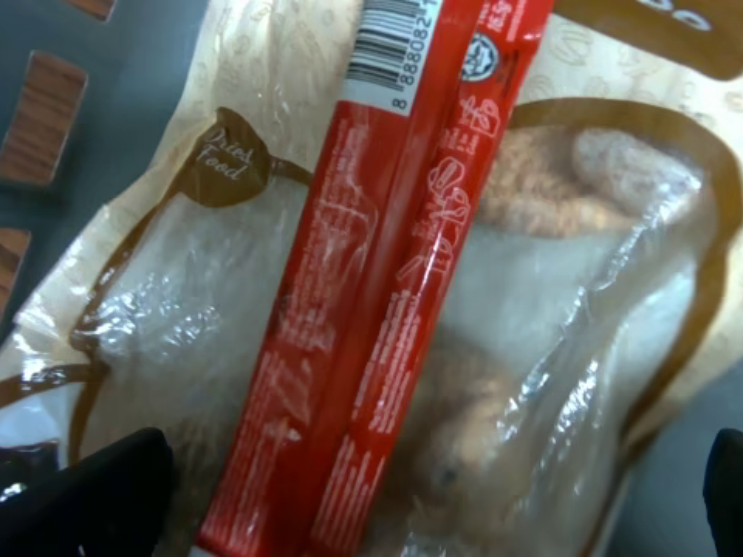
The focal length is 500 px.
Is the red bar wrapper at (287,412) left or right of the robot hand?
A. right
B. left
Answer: B. left
